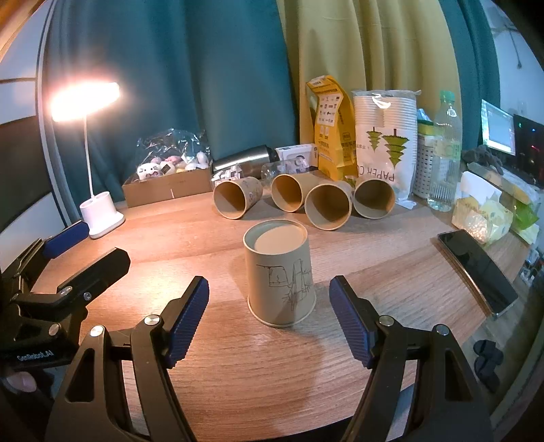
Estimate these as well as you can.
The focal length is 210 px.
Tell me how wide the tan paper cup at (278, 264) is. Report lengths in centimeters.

about 5.3cm

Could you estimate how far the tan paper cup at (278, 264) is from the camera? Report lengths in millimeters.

about 154mm

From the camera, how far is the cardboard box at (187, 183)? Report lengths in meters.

about 0.493m

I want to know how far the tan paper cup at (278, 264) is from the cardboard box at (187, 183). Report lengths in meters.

about 0.420m

